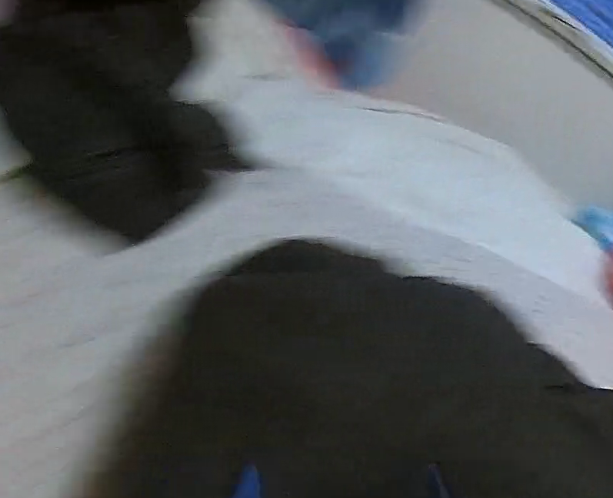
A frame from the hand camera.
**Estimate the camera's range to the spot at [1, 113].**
361 mm.

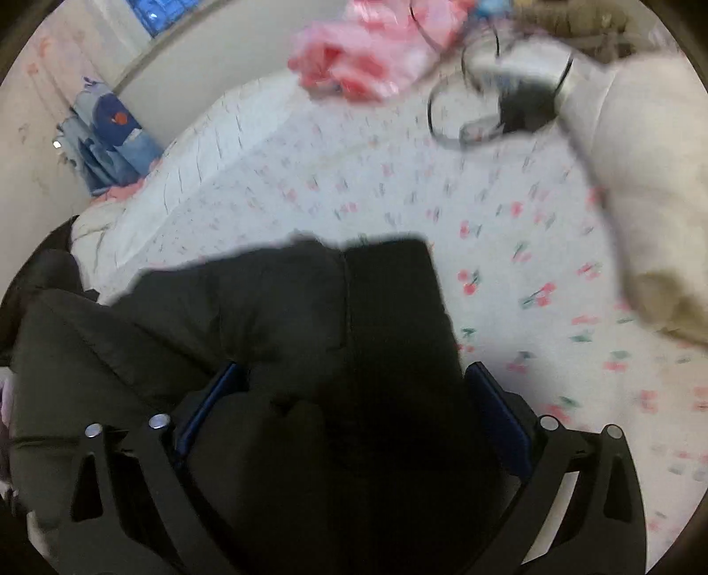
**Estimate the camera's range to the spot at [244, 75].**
598 mm.

